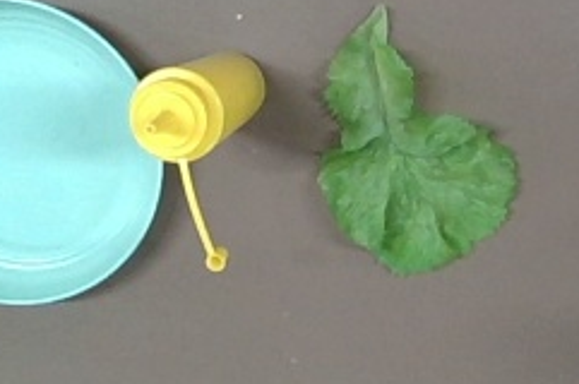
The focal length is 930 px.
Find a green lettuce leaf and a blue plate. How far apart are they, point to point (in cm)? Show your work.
Green lettuce leaf: pixel (419, 186), depth ≈ 60.0 cm
Blue plate: pixel (8, 181), depth ≈ 60.5 cm
Difference across the image ≈ 26.8 cm
Depth difference = 60.5 - 60.0 = 0.5 cm
Total distance = √(difference across the image² + depth difference²) = √(26.8² + 0.5²) = 26.8 cm
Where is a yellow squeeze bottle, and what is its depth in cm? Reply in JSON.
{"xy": [195, 104], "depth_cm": 45.1}
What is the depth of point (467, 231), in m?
0.61
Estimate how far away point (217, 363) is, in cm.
63.8
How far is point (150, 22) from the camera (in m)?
0.59
